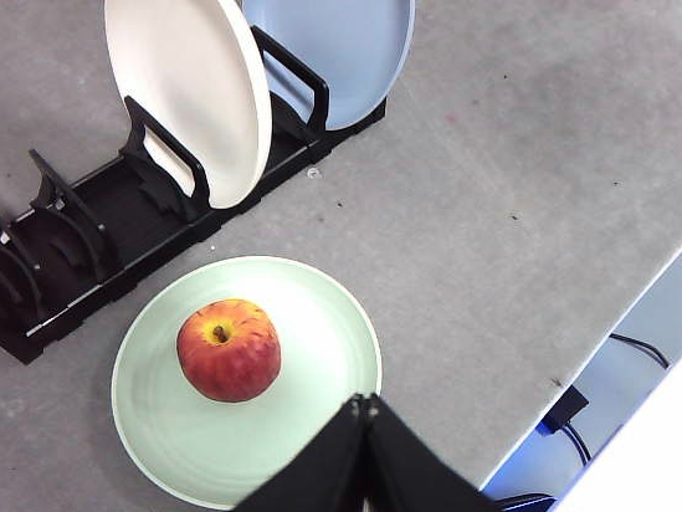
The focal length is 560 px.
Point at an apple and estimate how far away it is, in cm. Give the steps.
Position in the image: (226, 342)
Opposite edges: (213, 304), (245, 400)
Size in the image = √((245 − 213)² + (400 − 304)²) = 101 px
Physical size ≈ 7.3 cm
Depth = focal length × physical size / size in the image = 560 × 7.3 / 101 = 40.5 cm
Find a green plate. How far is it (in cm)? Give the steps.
Position in the image: (210, 452)
Opposite edges: (128, 453), (340, 286)
Size in the image = √((340 − 128)² + (453 − 286)²) = 270 px
Physical size ≈ 19.7 cm
Depth = focal length × physical size / size in the image = 560 × 19.7 / 270 = 40.9 cm
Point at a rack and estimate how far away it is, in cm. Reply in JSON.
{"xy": [97, 251], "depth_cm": 46.3}
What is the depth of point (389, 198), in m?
0.53
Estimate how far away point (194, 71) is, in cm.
46.0
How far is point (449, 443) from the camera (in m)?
0.43
